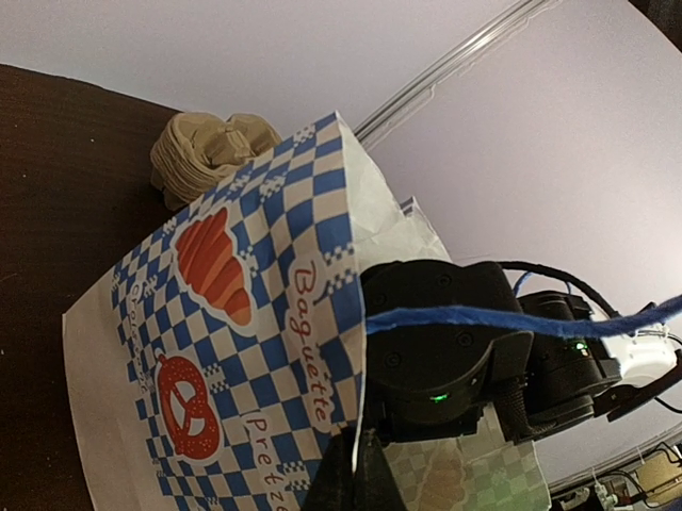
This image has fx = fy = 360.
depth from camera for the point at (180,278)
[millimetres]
139 millimetres.
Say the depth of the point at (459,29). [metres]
0.704 metres.
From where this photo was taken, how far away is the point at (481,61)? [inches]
Its depth is about 29.8 inches.
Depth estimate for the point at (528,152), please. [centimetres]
71.0 centimetres, roughly.
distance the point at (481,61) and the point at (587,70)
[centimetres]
They're about 26.8 centimetres apart.
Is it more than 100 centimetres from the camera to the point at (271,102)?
no
